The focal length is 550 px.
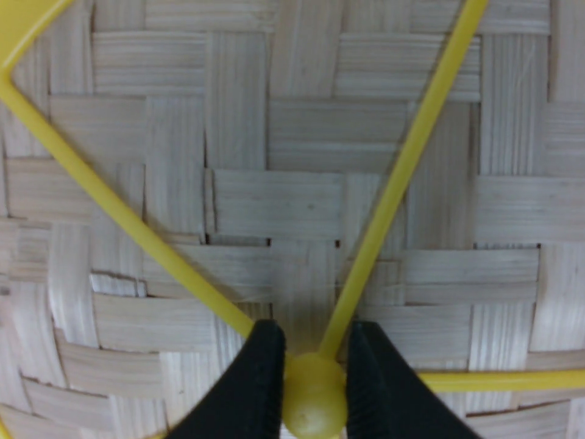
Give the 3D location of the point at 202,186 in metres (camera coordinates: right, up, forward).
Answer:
(-0.020, 0.007, 0.121)

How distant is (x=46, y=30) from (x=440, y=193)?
9.7 cm

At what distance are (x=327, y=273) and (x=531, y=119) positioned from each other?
0.186ft

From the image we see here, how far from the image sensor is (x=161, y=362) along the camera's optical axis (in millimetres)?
132

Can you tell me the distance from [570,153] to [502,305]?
3.7 cm

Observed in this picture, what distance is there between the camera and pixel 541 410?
0.436ft

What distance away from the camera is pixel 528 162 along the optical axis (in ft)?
0.400

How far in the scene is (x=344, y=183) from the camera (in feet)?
0.408

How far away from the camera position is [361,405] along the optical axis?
0.321 feet

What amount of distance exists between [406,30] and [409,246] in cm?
4.7

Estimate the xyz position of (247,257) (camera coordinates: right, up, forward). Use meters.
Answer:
(-0.011, -0.009, 0.128)

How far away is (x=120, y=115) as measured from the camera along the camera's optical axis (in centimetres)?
12.4

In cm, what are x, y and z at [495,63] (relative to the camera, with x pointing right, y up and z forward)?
(4.4, 3.4, 11.8)

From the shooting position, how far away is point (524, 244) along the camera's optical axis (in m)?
0.125

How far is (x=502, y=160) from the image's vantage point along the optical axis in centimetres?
12.2

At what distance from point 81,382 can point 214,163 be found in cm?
6.5

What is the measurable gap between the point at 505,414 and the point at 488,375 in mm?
10

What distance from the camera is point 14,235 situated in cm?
13.4
